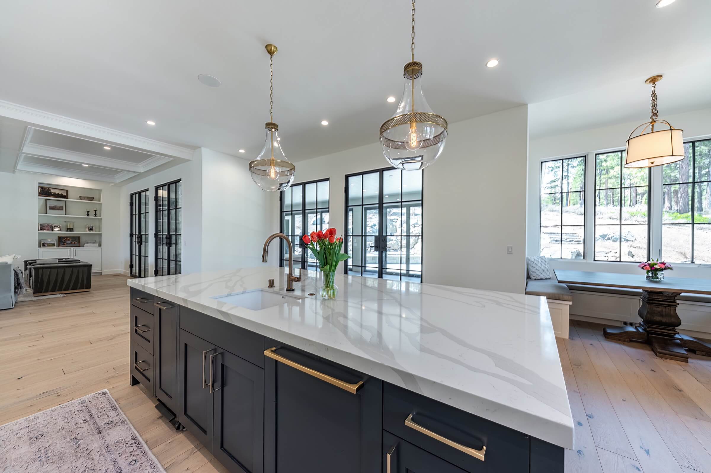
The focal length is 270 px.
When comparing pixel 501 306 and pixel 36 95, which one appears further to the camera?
pixel 36 95

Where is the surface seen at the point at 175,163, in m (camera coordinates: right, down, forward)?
(-3.80, -1.55, 5.64)

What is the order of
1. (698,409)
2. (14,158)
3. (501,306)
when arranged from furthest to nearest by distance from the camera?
(14,158) → (698,409) → (501,306)

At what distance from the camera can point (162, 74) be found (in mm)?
2703

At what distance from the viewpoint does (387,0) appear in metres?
1.85

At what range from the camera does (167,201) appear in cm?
608

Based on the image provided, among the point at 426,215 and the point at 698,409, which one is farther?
the point at 426,215

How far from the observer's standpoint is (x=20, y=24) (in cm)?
206

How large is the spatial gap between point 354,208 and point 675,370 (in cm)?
428

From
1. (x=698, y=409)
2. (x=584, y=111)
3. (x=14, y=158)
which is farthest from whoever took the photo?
(x=14, y=158)

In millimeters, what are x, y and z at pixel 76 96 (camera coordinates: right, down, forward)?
(-3271, -1640, 3133)

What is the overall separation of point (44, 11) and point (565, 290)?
18.3 feet

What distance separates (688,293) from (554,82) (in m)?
2.49

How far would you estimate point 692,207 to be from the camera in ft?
12.3

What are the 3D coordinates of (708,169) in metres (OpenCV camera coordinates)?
(4.88, -0.93, 3.69)

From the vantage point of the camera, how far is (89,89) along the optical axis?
2.99 m

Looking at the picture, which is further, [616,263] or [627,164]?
[616,263]

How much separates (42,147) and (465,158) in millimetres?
7623

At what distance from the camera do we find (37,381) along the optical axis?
86.7 inches

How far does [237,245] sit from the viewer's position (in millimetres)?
5570

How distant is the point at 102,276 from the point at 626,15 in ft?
37.3

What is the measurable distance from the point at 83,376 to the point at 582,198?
676cm

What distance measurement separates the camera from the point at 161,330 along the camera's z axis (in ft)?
5.49
